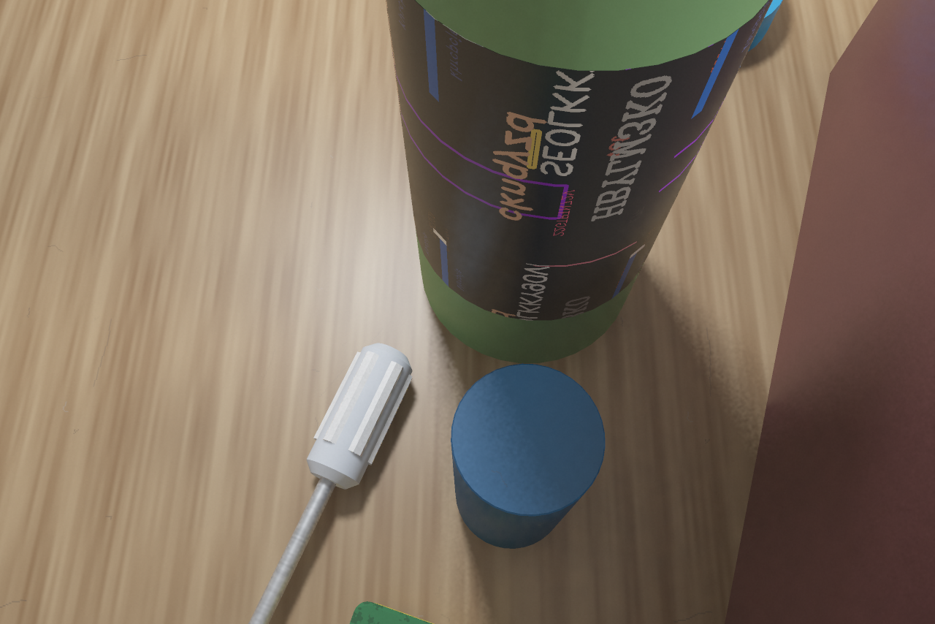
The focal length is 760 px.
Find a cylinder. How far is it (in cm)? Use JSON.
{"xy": [524, 452], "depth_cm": 17.4}
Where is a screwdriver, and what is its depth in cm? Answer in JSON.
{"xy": [343, 449], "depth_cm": 23.3}
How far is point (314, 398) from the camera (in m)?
0.259
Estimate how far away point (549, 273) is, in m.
0.196
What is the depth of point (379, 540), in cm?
24.1
